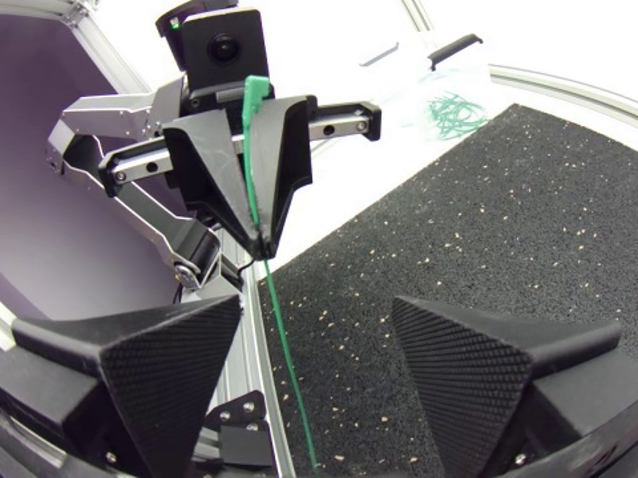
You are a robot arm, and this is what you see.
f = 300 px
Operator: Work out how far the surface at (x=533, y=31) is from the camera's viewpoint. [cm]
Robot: Roughly 37.5cm
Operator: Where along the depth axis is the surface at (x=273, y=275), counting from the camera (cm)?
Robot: Roughly 50.7cm
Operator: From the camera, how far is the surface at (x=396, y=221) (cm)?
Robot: Roughly 43.1cm
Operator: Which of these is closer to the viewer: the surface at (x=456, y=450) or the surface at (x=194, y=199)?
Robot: The surface at (x=456, y=450)
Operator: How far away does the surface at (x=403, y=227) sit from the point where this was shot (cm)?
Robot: Roughly 41.4cm
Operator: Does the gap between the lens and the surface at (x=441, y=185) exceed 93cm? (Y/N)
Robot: N
